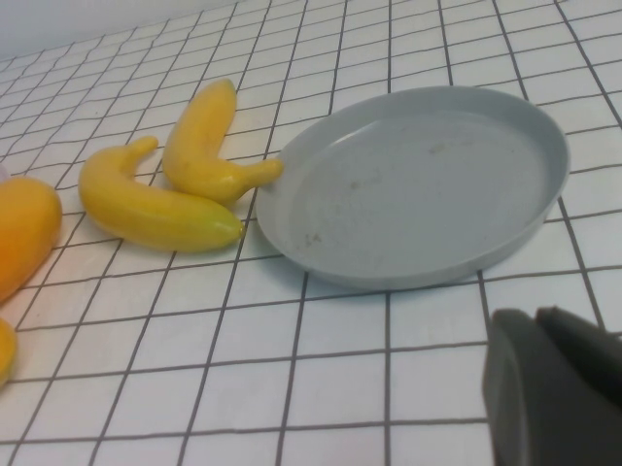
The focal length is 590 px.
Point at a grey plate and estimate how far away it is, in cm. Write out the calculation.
Position in the image: (418, 185)
Endpoints: (257, 217), (568, 160)
Span in pixels = √((568 - 257)² + (217 - 160)²) = 316 px
Actual span ≈ 18.6 cm
Depth = focal length × actual span / span in pixels = 590 × 18.6 / 316 = 34.7 cm
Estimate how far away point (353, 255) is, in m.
0.347
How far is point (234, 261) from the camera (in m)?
0.379
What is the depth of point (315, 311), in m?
0.326
